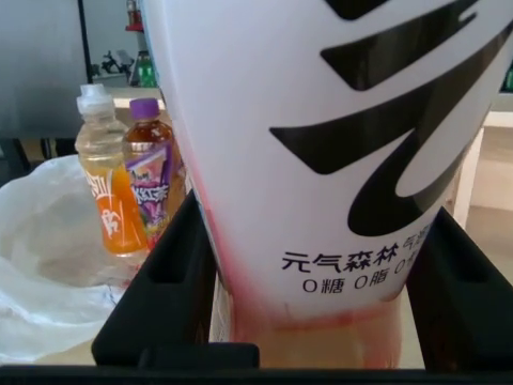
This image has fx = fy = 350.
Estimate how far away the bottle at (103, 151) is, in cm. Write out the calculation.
Real size ≈ 22.5 cm
Opposite edges: (92, 84), (120, 255)
Size in the image = √((120 − 92)² + (255 − 84)²) = 173 px
Depth = focal length × real size ÷ size in the image = 350 × 22.5 ÷ 173 = 45.5 cm
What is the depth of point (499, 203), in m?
0.551
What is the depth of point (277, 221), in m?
0.066
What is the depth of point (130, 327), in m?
0.068
